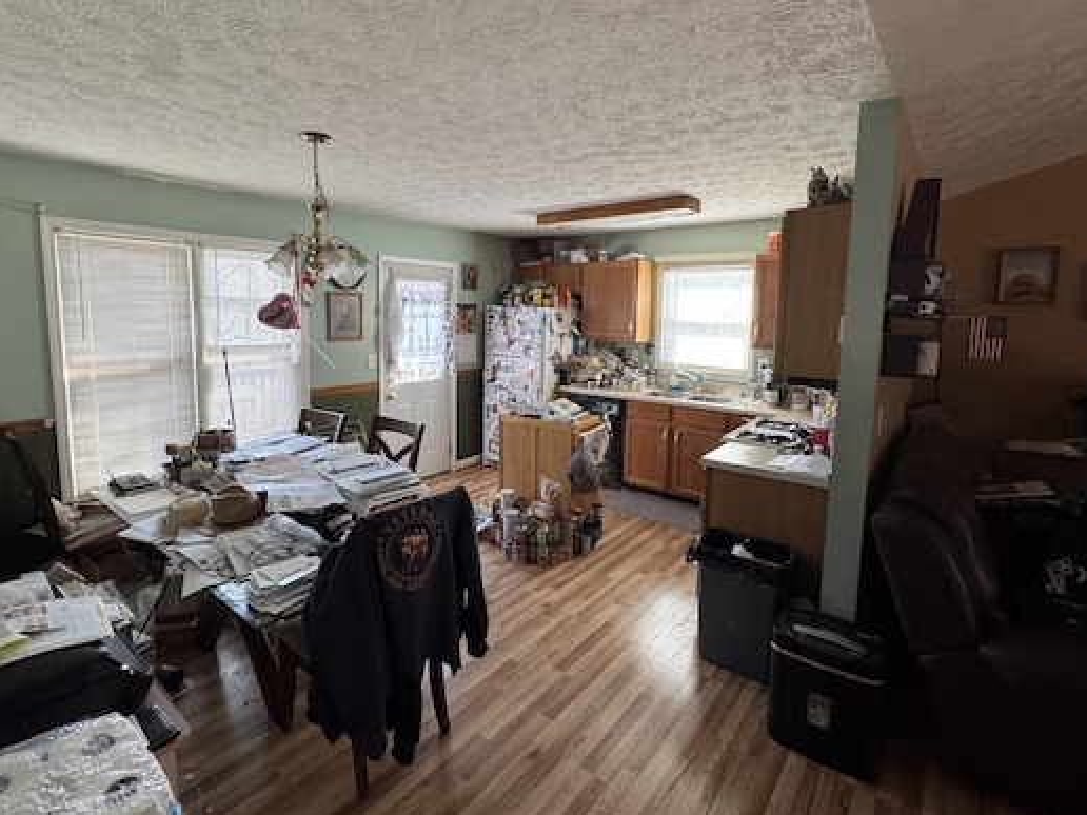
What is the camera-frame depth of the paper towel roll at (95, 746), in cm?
85.5
